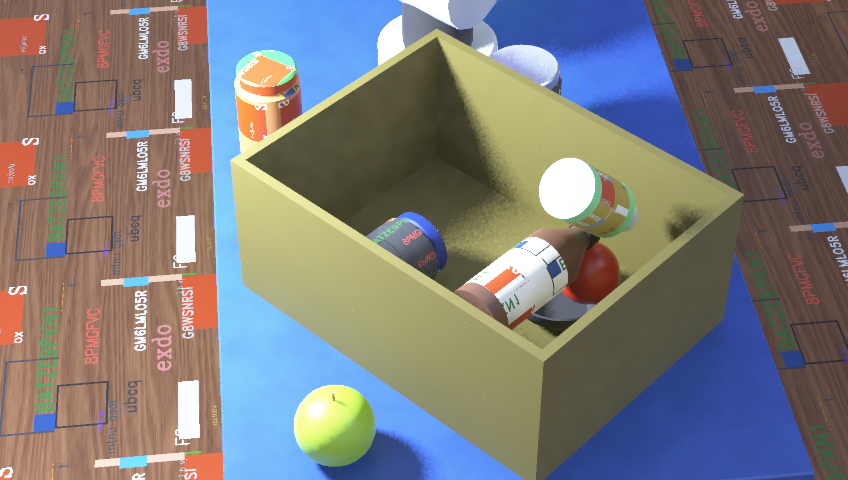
What's the camera depth reading for pixel [461, 417] in metres? 1.63 m
Camera distance of pixel [590, 322] in metres? 1.52 m
What's the camera depth reading for the bottle at [587, 198] in metres? 1.59 m
What's the camera depth reading for pixel [201, 137] in metres? 3.02 m
